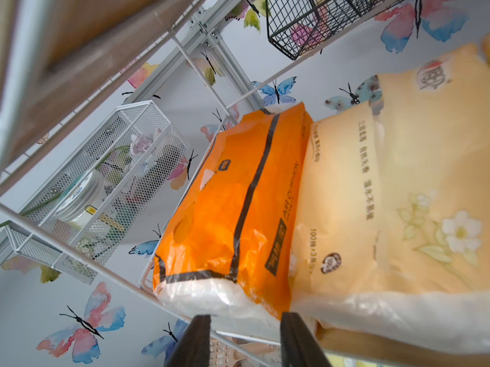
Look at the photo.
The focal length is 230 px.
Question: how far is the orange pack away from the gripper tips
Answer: 0.042 metres

